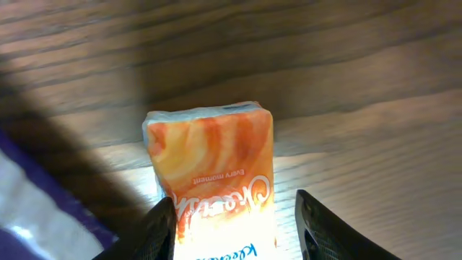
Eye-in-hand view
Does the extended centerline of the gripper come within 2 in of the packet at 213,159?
Yes.

